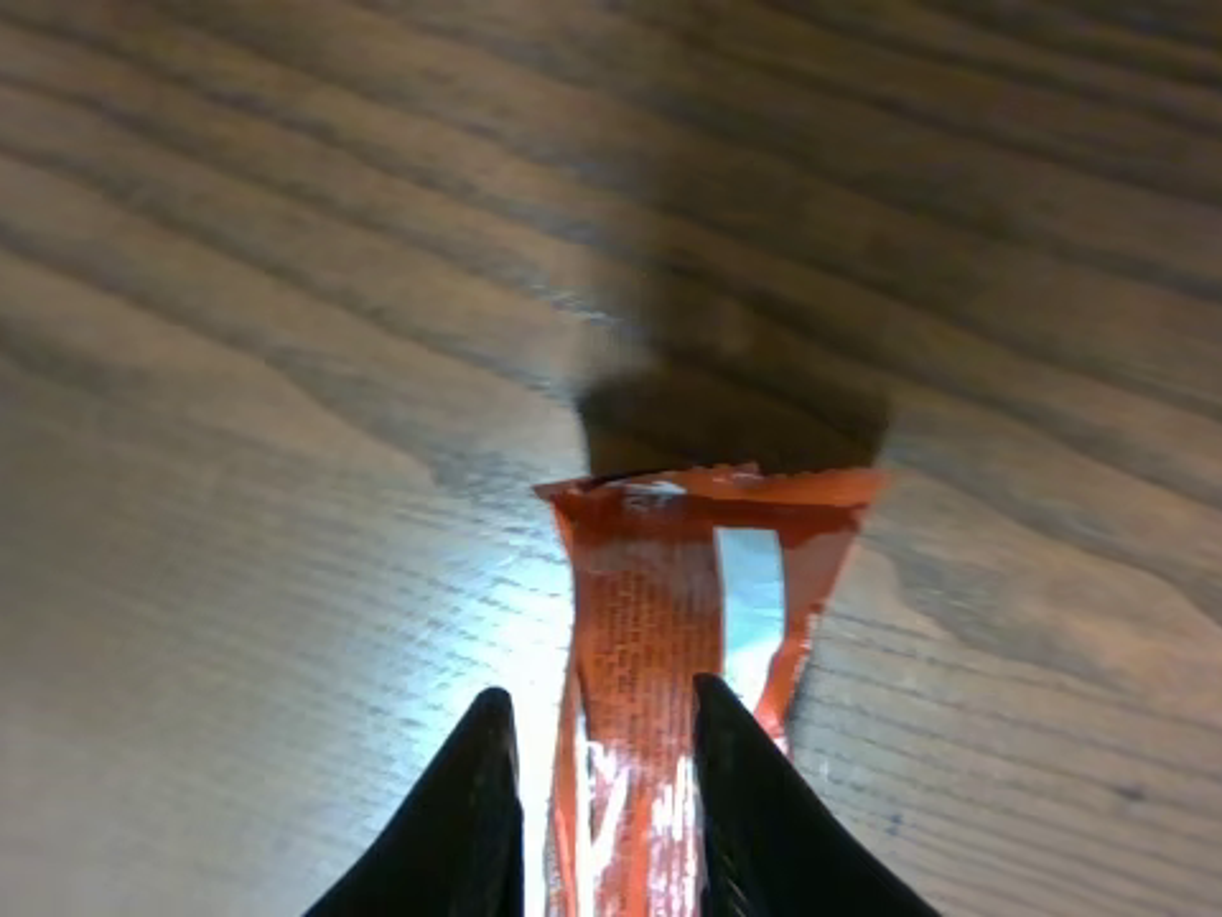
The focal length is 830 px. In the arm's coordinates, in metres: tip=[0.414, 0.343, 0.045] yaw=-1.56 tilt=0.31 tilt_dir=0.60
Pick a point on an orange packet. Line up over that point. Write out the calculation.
Orange packet: at (665, 587)
Spot straight below the gripper: (608, 680)
Gap right in the picture ≈ 0.008 m
Gap up in the picture ≈ 0.014 m
Picture right, in the arm's axes = (cos(yaw), sin(yaw)) = (cos(-1.56), sin(-1.56)) = (0.011, -1.000)
Picture up, in the arm's axes = (-sin(yaw), cos(yaw)) = (1.000, 0.011)
Move = gap right * picture right + gap up * picture up = 0.008 * (0.011, -1.000) + 0.014 * (1.000, 0.011) = (0.014, -0.008) m
Goal = tip + move = (0.414, 0.343) + (0.014, -0.008) = (0.428, 0.335) m
Distance to move = sqrt(0.014^2 + (-0.008)^2) = 0.016 m
Lined up already (within 0.02 m)? 0.016 < 0.02, so yes
